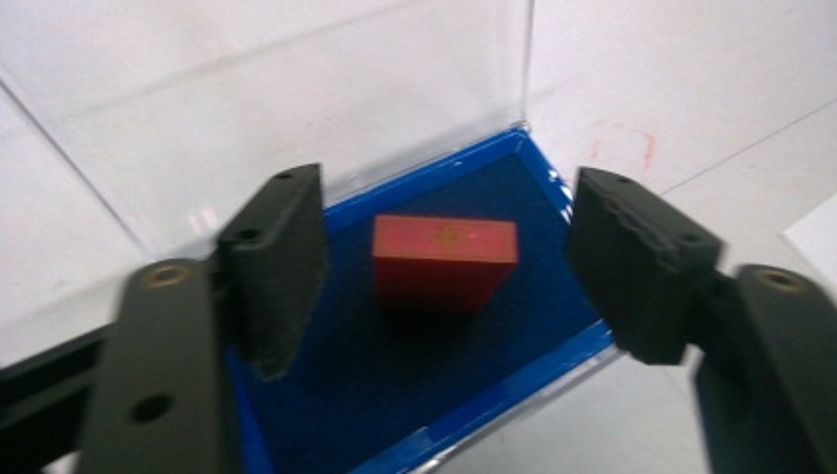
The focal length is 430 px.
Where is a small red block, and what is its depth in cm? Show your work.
Position in the image: (445, 261)
Edges: (374, 263), (516, 263)
Size in the image = 516 - 374 = 142 px
Actual size: about 3.3 cm
Depth = focal length * actual size / size in the image = 430 * 3.3 / 142 = 10.0 cm
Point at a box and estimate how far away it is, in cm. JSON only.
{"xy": [395, 394], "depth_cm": 12.2}
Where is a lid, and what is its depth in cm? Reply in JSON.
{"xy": [287, 109], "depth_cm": 18.1}
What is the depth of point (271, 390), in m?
0.12
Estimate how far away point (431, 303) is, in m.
0.13
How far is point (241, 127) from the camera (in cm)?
17.5
